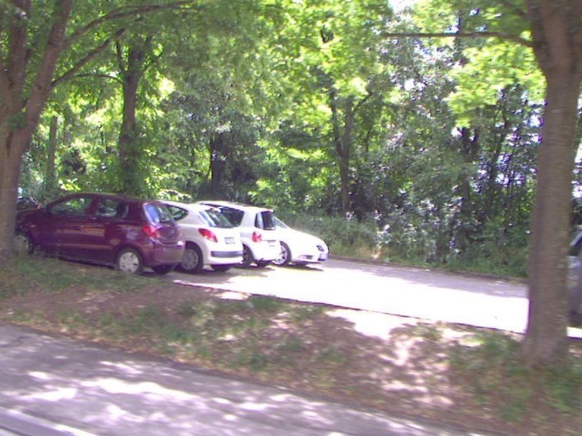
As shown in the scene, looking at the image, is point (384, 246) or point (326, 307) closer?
point (326, 307)

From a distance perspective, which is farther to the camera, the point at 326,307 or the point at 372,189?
the point at 372,189

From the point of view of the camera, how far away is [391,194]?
41.2 meters

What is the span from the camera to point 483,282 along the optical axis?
76.5 feet

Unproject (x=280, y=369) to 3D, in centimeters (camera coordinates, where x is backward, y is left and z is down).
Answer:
(-815, 13, 165)

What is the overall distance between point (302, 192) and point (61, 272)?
22.7 metres

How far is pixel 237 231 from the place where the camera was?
52.5 ft

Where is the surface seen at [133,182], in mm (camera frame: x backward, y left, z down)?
(-20207, 4551, -988)

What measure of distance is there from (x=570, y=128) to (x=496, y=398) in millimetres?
2854

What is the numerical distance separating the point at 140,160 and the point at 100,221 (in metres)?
7.43

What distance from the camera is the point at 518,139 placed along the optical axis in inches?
1138

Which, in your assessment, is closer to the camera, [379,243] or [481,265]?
[481,265]

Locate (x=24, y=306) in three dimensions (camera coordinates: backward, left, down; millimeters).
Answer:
(-9817, 3825, 1223)

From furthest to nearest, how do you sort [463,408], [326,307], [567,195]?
[326,307] > [567,195] > [463,408]

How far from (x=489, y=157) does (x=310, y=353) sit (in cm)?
2284

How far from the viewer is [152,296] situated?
10.7 meters

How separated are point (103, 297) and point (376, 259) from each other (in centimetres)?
1825

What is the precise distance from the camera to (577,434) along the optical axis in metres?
6.94

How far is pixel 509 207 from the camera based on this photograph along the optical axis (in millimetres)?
31406

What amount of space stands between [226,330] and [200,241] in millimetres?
6048

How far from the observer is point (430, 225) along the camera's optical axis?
2903 cm

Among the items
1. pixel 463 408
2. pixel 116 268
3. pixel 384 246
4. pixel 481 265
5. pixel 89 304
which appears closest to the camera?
pixel 463 408

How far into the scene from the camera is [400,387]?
7.85 metres
